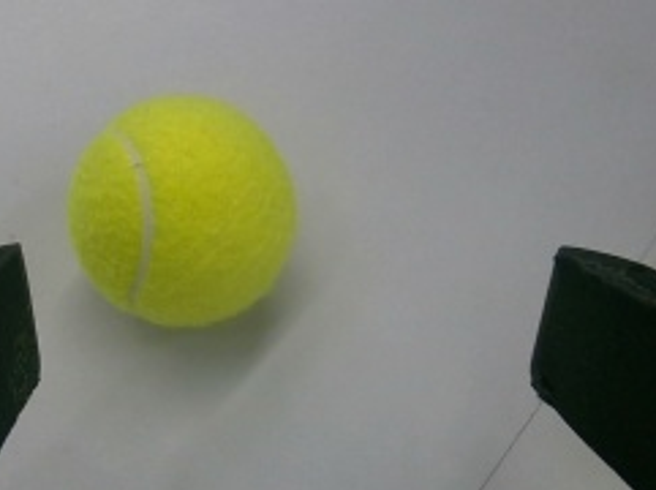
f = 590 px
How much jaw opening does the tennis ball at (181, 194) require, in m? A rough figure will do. 0.06m
